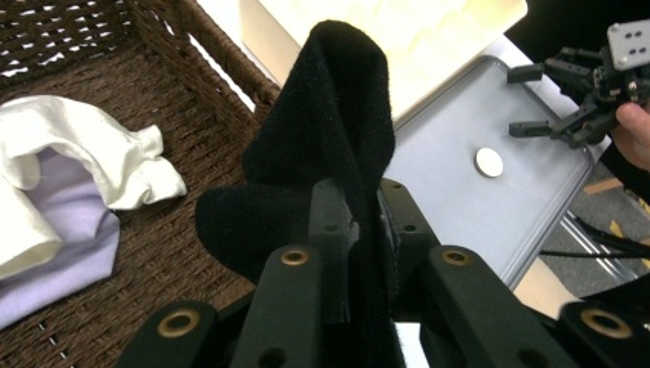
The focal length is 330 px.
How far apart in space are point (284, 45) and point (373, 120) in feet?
0.705

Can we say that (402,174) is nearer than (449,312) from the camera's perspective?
No

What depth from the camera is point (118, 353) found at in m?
0.224

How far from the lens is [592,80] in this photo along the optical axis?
369 mm

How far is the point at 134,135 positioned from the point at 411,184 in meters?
0.256

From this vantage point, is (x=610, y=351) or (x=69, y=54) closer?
(x=610, y=351)

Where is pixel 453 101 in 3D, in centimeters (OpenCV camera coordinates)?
(15.7, -9.9, 40.2)

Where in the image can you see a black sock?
(338, 100)

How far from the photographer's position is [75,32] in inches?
10.75

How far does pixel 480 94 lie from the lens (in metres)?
0.421

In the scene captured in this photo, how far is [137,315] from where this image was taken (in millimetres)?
234

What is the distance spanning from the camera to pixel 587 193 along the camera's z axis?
1399 millimetres

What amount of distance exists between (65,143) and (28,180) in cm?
4.0

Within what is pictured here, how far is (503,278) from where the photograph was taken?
333 millimetres

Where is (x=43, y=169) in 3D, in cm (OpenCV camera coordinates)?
(-19.8, -1.0, 23.2)

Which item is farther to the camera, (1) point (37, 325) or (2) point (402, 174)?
(2) point (402, 174)

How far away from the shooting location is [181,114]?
297 mm

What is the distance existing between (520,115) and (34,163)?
19.56 inches
